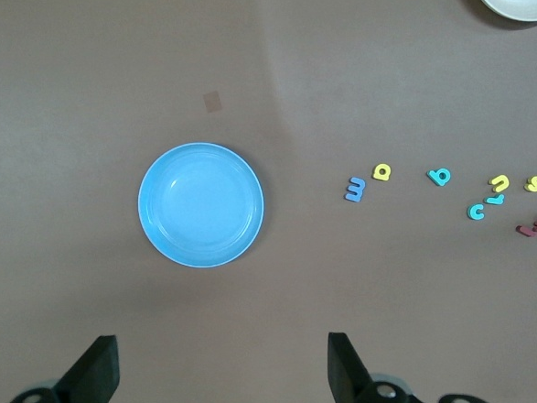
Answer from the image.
Move the end effector until it points at the blue plate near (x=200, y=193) — how far in each direction, sideways and vertical? A rough figure will do. -> 7 cm to the left, then 5 cm up
